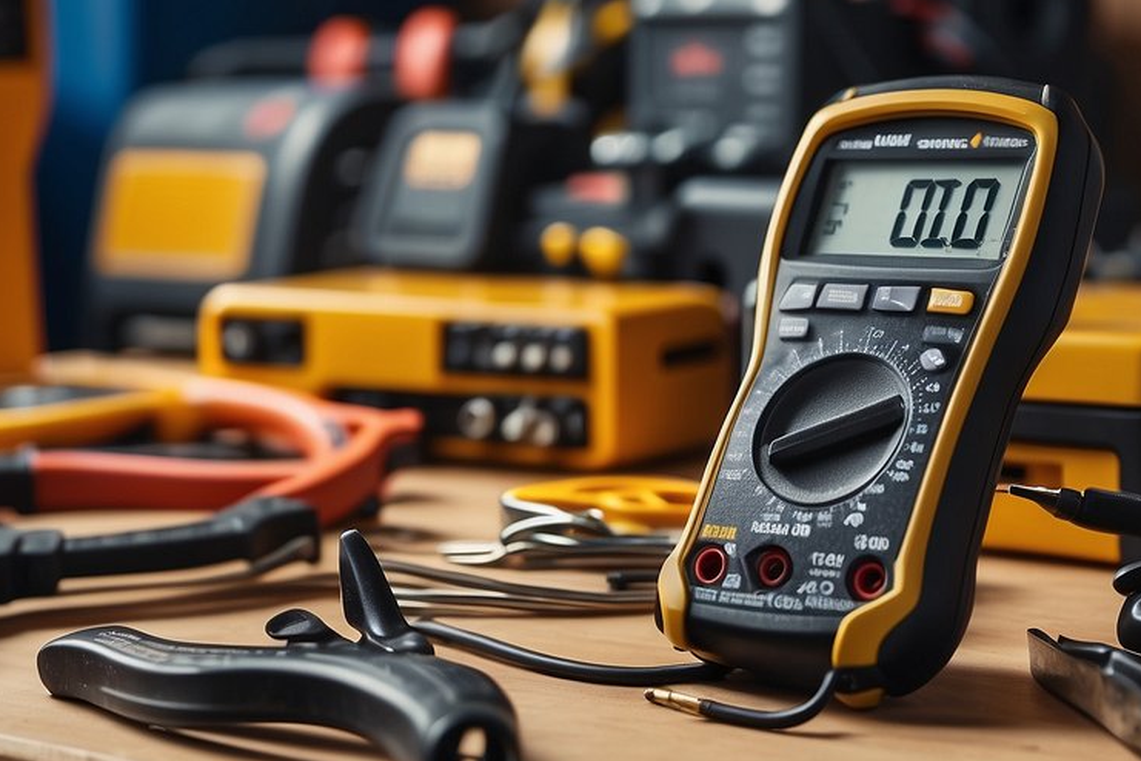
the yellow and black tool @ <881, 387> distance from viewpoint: 82.2cm
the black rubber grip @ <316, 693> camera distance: 75.0cm
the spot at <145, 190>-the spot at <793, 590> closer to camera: the spot at <793, 590>
